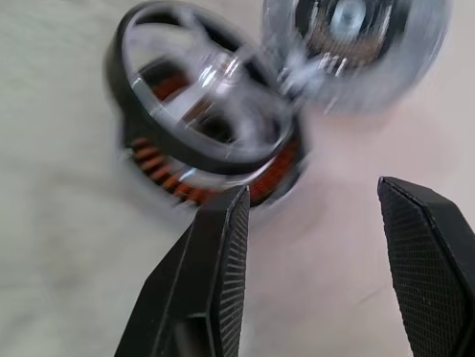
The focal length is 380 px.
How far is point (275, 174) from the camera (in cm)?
17.9
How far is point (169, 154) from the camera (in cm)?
14.5
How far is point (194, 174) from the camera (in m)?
0.17
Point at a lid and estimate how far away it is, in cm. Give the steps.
Location: (358, 9)
Edge pixels: (263, 26), (446, 26)
Apparent span = 446 - 263 = 183 px
Real span ~ 8.7 cm
Distance from the camera = focal length * real span / apparent span = 380 * 8.7 / 183 = 18.1 cm
